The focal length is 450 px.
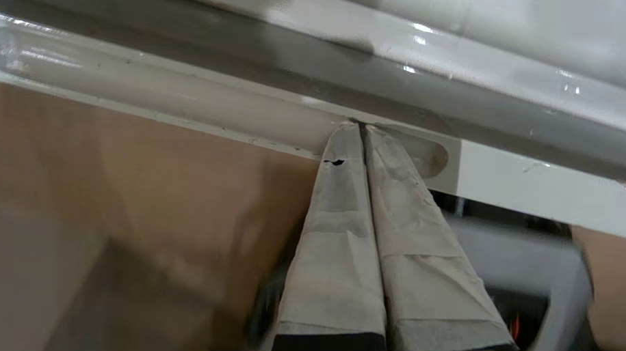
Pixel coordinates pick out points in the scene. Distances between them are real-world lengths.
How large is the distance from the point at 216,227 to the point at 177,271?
0.153m

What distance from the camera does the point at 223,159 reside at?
0.798m

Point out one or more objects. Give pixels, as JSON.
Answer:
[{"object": "recessed grip", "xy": [156, 93]}]

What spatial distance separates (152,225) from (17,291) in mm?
240

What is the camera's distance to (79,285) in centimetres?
77.7

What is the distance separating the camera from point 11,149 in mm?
785

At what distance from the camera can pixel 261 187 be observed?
2.729 feet

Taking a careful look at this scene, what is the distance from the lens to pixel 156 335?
3.459ft

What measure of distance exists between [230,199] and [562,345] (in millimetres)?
608

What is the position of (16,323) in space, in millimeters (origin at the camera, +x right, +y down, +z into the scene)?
(-453, 226, 683)

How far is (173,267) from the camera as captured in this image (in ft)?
3.075

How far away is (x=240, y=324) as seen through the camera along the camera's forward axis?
1.032 m

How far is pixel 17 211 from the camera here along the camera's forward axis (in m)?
0.853

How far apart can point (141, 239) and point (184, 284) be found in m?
0.143

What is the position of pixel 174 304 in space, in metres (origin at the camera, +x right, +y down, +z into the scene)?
(-0.311, 0.288, 0.998)
